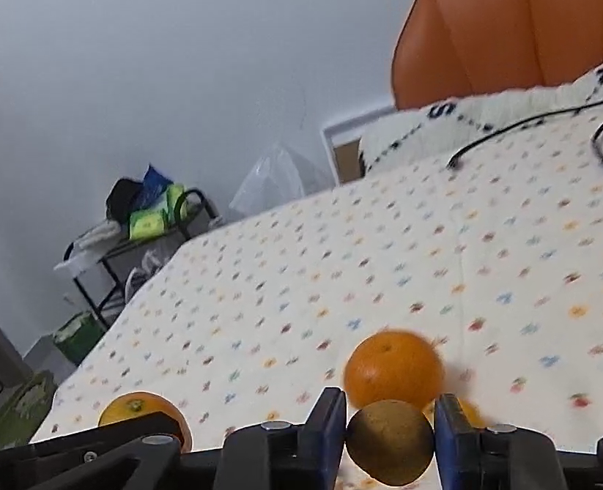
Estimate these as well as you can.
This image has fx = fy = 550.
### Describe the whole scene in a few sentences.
A gripper holds a round brownish fruit above a pale surface covered in small colorful spots, with orange fruits nearby. Behind it are a plain wall, a small black rack piled with items, and a clear plastic bag. An orange-brown padded backrest and a patterned white fabric item are at the upper right.

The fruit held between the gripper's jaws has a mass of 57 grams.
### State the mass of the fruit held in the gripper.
57 grams

### does the brownish-green kiwi at (390,442) exceed 16 cm in distance from the camera
Yes or no?
No.

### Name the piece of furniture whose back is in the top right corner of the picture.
It looks like an orange-brown padded chair or headboard.

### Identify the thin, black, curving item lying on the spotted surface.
It appears to be a black cable.

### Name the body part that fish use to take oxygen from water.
Fish use their gills to take oxygen from water.

### What's farther from the viewpoint: the spot at (313,397) or the spot at (297,232)?
The spot at (297,232).

